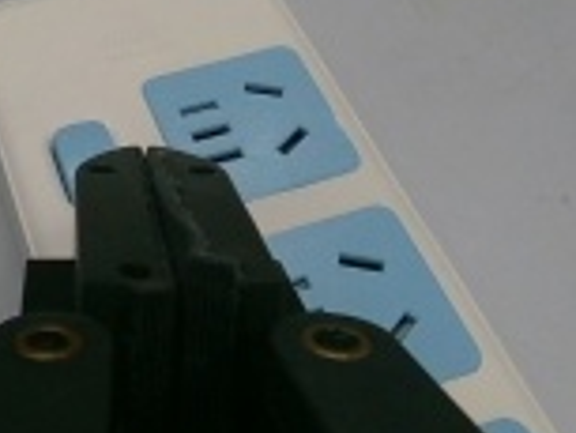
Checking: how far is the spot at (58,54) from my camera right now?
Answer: 17 centimetres
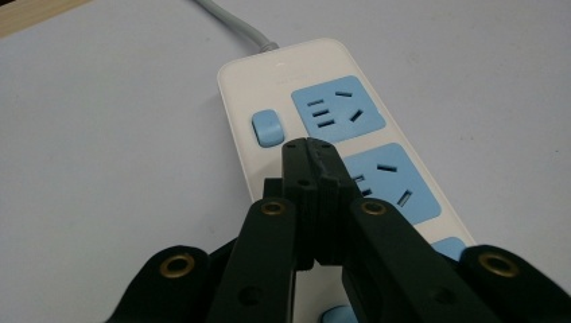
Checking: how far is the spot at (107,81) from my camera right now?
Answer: 19 centimetres
